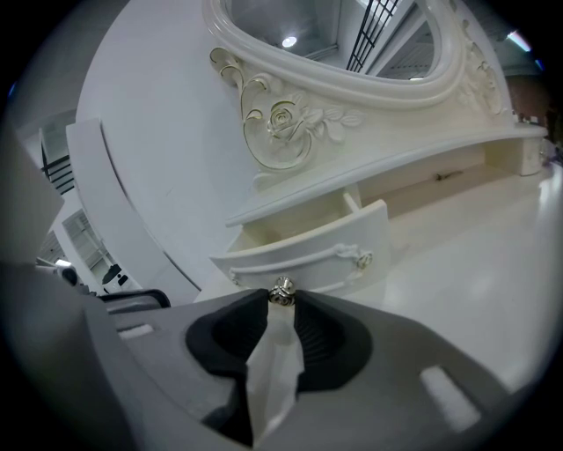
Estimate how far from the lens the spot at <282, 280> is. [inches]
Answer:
Approximately 4.3 inches
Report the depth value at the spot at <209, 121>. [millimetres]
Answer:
Approximately 252 millimetres
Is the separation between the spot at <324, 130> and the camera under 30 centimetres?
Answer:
Yes
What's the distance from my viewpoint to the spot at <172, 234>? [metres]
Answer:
Approximately 0.530 metres
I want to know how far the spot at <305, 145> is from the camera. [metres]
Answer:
Approximately 0.209 metres
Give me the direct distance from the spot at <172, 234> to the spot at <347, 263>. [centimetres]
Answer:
Approximately 72.1 centimetres
